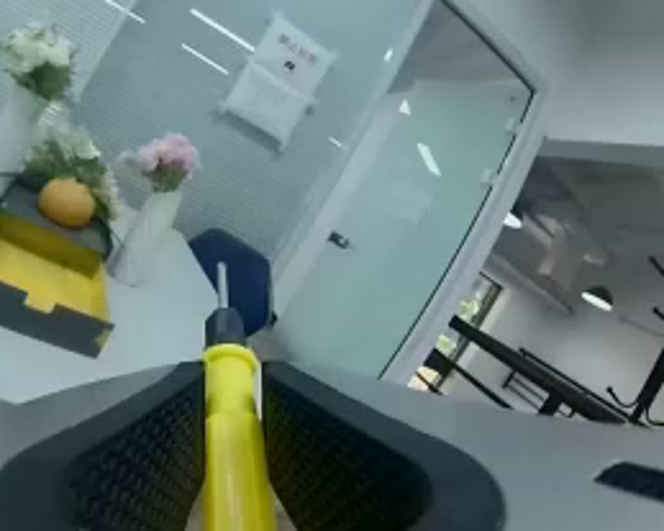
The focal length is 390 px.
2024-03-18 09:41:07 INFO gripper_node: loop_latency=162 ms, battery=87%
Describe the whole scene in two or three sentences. A gripper holds a yellow and black tool with a thin metal shaft, seen at a tilt in an indoor room. To the left, a white table holds flowers in white vases, an orange fruit and a black and yellow box. Behind are a glass wall with papers stuck to it, a glass door, and an open area with hanging lamps on the right.
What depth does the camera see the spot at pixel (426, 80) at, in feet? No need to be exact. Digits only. 7
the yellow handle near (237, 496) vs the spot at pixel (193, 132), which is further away spot at pixel (193, 132)
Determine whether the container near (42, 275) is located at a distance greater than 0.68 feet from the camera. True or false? True
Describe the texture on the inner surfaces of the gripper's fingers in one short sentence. They are covered in a dark, bumpy grid-like texture.
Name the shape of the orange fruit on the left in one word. Round
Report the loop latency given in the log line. The loop latency is 162 ms.
